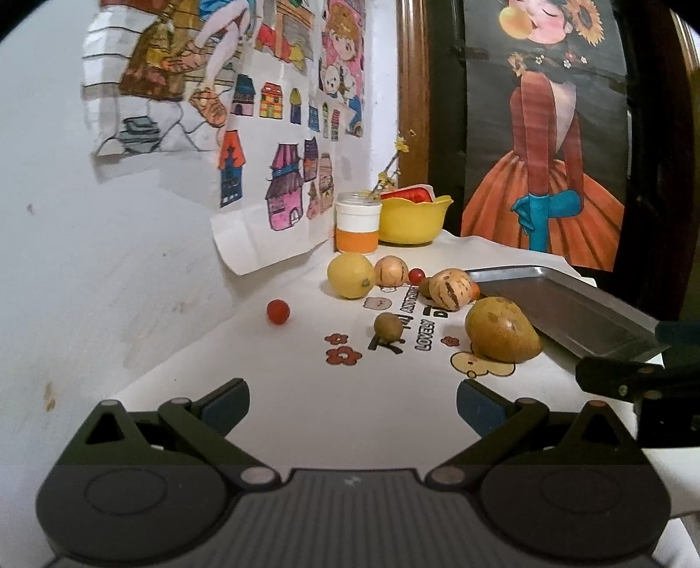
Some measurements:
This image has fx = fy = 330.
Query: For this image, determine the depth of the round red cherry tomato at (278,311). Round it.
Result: about 32 centimeters
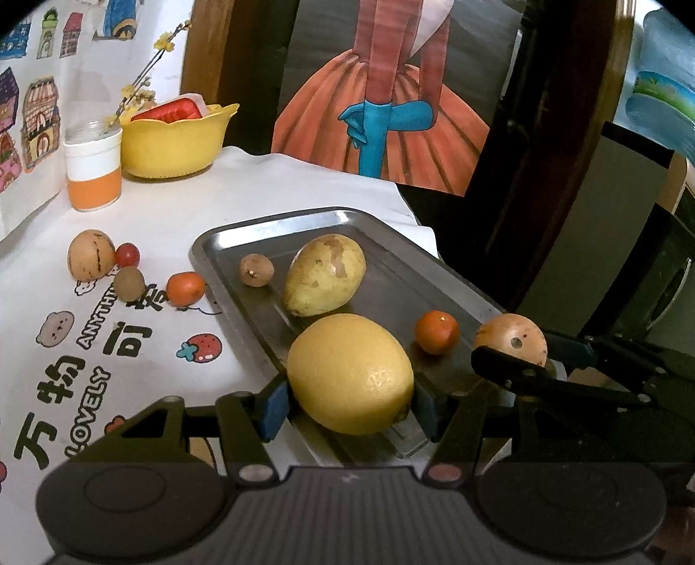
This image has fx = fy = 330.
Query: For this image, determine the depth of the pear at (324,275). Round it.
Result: about 21 centimeters
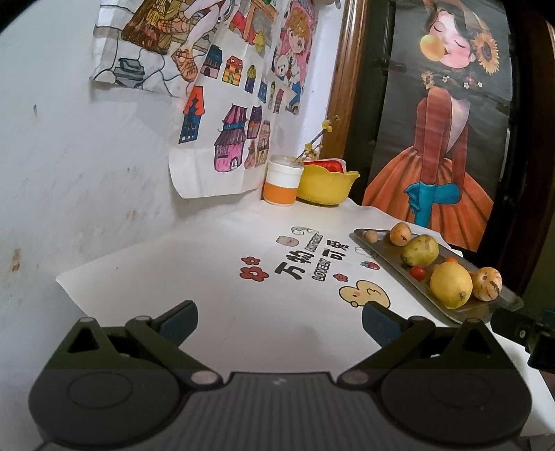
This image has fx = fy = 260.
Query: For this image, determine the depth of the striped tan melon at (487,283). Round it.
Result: about 26 centimeters
